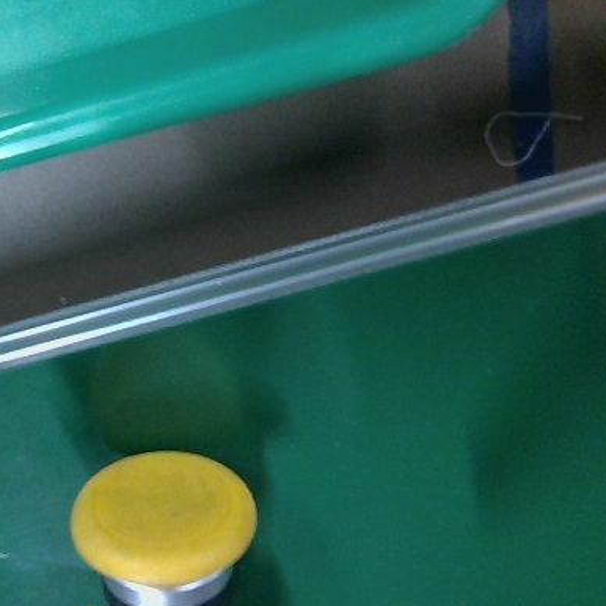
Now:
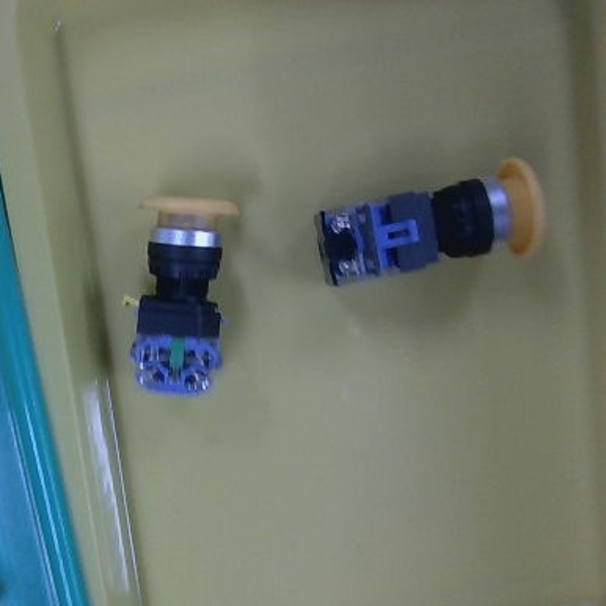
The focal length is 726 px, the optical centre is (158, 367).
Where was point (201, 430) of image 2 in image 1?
out of view
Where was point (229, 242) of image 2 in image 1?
out of view
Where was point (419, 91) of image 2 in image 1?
out of view
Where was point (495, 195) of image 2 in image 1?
out of view
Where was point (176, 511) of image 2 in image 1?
out of view
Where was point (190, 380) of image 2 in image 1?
out of view
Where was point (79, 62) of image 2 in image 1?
out of view
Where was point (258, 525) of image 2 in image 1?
out of view
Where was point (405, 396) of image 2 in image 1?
out of view
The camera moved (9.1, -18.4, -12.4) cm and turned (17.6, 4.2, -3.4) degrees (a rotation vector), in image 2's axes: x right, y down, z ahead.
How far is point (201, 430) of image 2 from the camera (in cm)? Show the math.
In image 1: out of view, so can't triangulate
Depth ≈ 31.3 cm
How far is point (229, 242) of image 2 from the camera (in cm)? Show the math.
In image 1: out of view, so can't triangulate
Depth ≈ 30.2 cm
